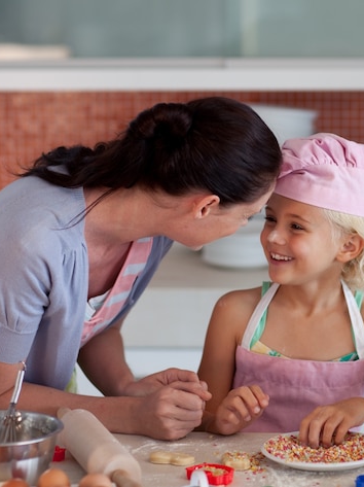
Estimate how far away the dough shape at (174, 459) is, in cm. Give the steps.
Opposite edges: (148, 456), (195, 460)
True span across the line of sight: about 6.9 cm
Apparent span = sqrt((195 - 148)^2 + (460 - 456)^2) = 47 px
Focal length: about 1400 px
Depth = focal length * true span / apparent span = 1400 * 6.9 / 47 = 205.5 cm
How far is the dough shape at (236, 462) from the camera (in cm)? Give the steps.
Opposite edges: (221, 460), (251, 462)
True span across the line of sight: about 4.5 cm
Apparent span = sqrt((251 - 221)^2 + (462 - 460)^2) = 30 px
Depth = focal length * true span / apparent span = 1400 * 4.5 / 30 = 210.0 cm
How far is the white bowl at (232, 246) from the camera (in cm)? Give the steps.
Opposite edges: (201, 251), (263, 252)
True span across the line of sight: about 16.4 cm
Apparent span = sqrt((263 - 201)^2 + (252 - 251)^2) = 62 px
Depth = focal length * true span / apparent span = 1400 * 16.4 / 62 = 370.3 cm
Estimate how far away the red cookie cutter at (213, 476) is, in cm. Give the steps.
Opposite edges: (186, 470), (233, 477)
True span across the line of sight: about 6.8 cm
Apparent span = sqrt((233 - 186)^2 + (477 - 470)^2) = 48 px
Depth = focal length * true span / apparent span = 1400 * 6.8 / 48 = 198.3 cm
